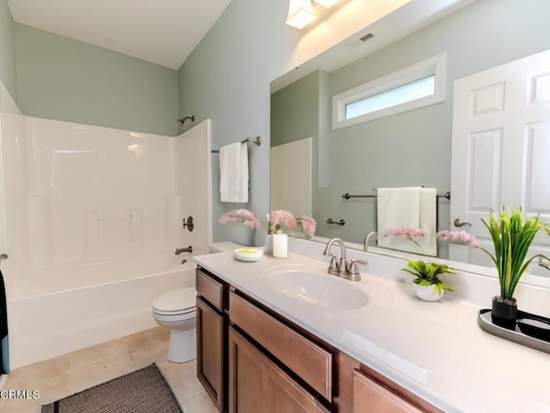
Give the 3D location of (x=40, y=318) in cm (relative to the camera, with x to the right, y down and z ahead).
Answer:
(-177, 85, 188)

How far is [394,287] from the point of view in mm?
1062

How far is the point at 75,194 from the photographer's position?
2.65 metres

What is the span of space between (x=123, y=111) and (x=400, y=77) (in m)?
2.94

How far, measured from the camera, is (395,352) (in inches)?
24.7

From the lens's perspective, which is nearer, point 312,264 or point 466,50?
point 466,50

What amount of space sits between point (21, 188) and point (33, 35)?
57.9 inches

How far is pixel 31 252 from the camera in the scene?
238cm

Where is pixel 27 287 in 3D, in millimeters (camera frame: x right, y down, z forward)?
(-2162, 704, 2165)

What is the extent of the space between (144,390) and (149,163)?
2383 millimetres

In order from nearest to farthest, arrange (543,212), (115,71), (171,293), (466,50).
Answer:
(543,212) < (466,50) < (171,293) < (115,71)

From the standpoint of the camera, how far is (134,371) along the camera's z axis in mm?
1749

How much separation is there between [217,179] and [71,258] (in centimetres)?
177

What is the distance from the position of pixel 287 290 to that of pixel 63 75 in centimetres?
309

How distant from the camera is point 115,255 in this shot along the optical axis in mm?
2866

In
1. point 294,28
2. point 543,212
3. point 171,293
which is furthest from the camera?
point 171,293

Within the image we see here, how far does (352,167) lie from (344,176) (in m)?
0.06

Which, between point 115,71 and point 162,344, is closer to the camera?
point 162,344

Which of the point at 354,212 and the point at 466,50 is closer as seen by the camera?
the point at 466,50

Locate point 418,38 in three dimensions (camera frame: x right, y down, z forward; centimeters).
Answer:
(59, -69, 108)

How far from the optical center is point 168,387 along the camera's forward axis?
1.60m

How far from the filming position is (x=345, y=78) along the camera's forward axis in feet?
4.46

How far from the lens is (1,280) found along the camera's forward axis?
1347mm
